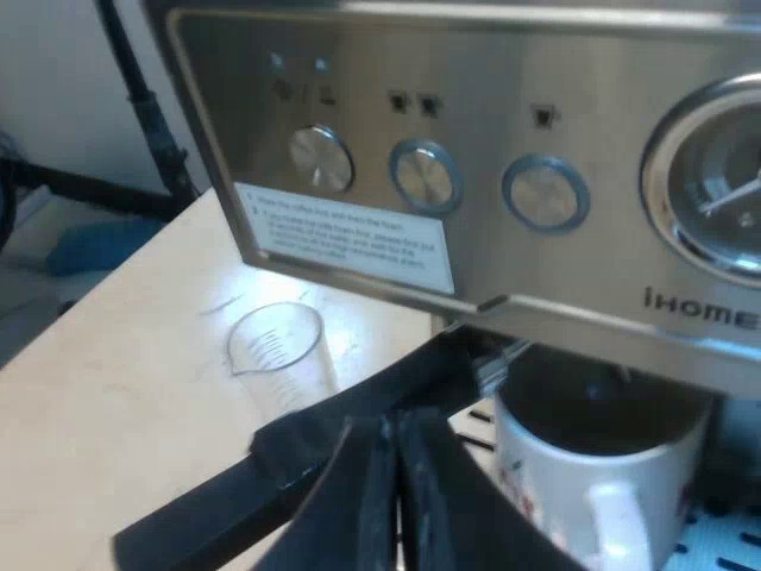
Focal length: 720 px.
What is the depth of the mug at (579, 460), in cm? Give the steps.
Physical size: about 7.3 cm
Edge pixels: (497, 438), (688, 491)
Apparent size = sqrt((688 - 497)^2 + (491 - 438)^2) = 198 px
Distance from the camera = focal length * physical size / apparent size = 720 * 7.3 / 198 = 26.5 cm
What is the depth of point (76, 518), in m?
0.456
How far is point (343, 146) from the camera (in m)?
0.182
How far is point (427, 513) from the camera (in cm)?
8.9
